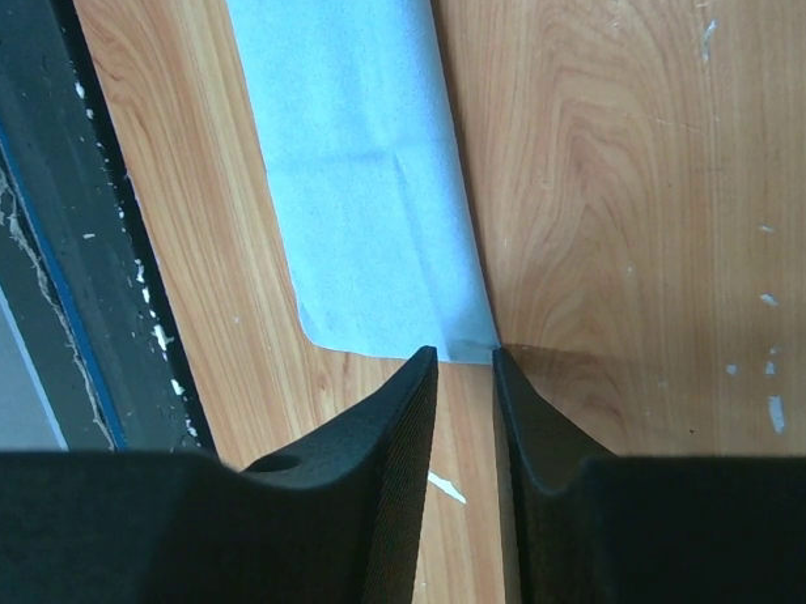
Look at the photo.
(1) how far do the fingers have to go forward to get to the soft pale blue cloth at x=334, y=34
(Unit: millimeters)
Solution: 59
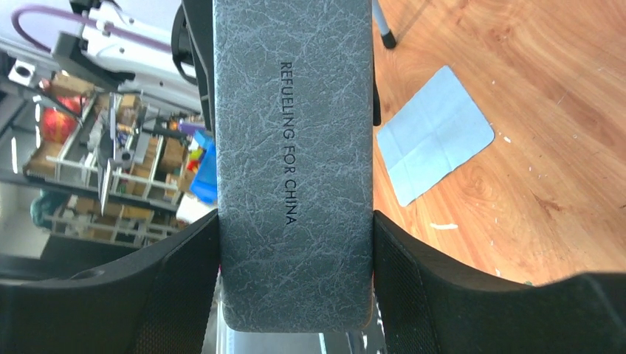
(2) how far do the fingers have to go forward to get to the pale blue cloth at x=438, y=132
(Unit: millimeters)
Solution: 204
